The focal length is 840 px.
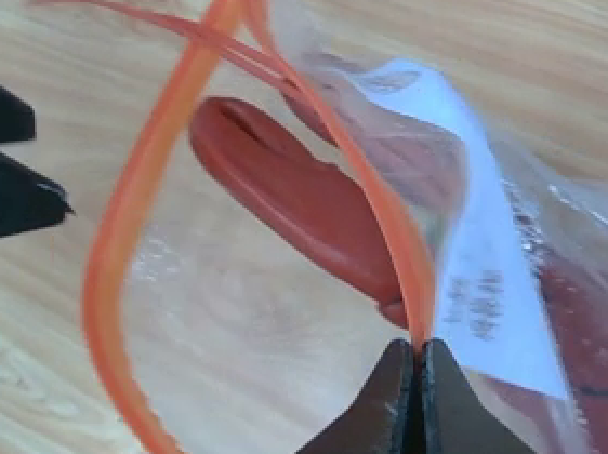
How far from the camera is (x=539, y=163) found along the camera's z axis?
35.1 cm

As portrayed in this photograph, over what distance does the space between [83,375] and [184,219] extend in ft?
0.282

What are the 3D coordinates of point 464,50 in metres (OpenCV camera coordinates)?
(0.072, -0.080, 0.376)

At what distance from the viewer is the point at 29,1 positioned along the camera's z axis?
0.464 metres

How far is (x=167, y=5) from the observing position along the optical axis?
0.435 m

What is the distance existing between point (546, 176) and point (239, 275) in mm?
144

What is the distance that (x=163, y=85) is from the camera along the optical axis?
0.425 m

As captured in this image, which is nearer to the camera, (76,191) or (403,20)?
(403,20)

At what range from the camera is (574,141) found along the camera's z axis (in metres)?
0.349

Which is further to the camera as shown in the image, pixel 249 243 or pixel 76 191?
pixel 76 191

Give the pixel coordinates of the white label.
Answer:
(477, 247)

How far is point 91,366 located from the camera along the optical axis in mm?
402

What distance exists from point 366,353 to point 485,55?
143 mm

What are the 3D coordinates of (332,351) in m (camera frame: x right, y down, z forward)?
(0.013, 0.054, 0.365)

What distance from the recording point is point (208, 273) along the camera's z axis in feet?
1.291

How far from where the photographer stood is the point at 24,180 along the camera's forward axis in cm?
25.1

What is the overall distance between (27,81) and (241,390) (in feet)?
0.656
